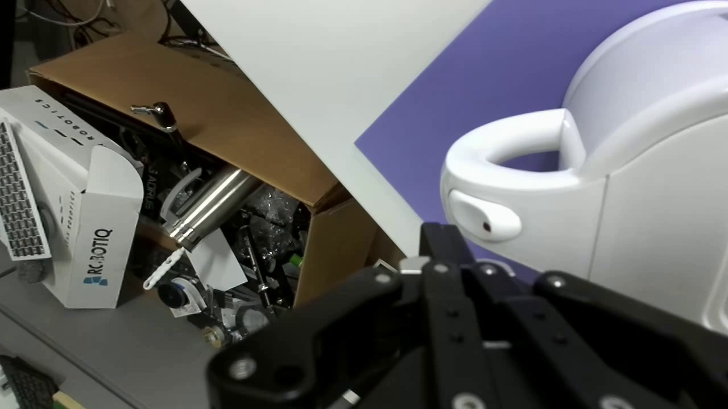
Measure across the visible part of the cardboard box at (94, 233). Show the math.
Physical size: about 53.6 cm
Opposite edges: (61, 104), (113, 307)
Size in the image = sqrt((113 - 61)^2 + (307 - 104)^2) = 210 px
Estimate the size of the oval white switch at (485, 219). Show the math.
Physical size: about 3.3 cm
Opposite edges: (450, 208), (520, 231)
Size in the image = sqrt((520 - 450)^2 + (231 - 208)^2) = 74 px
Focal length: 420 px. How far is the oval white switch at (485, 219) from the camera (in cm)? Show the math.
Depth = focal length * physical size / size in the image = 420 * 3.3 / 74 = 18.7 cm
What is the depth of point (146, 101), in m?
0.911
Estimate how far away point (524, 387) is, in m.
0.084
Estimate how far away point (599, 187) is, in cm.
14.6
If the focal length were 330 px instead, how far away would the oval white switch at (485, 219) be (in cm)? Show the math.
Depth = focal length * physical size / size in the image = 330 * 3.3 / 74 = 14.7 cm
